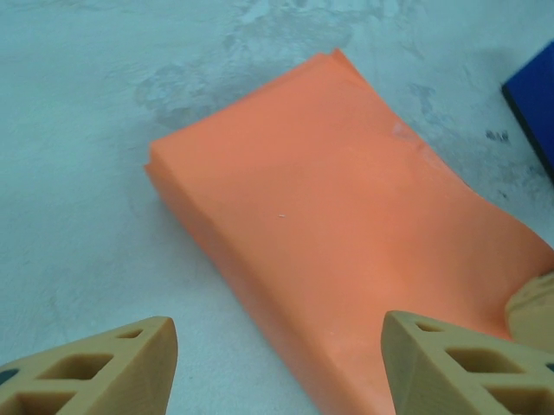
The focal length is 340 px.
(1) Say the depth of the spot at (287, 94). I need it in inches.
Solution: Approximately 8.5 inches.
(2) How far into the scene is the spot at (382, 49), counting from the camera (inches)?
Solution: Close to 14.8 inches.
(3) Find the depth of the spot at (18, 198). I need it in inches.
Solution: Somewhere near 8.8 inches.
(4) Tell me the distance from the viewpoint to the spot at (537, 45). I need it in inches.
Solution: Somewhere near 17.7 inches.
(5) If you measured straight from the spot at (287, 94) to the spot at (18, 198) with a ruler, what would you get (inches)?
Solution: Close to 7.6 inches.
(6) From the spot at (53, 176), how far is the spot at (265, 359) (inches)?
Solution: Straight line: 7.6 inches.
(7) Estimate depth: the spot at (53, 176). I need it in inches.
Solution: Around 9.3 inches.
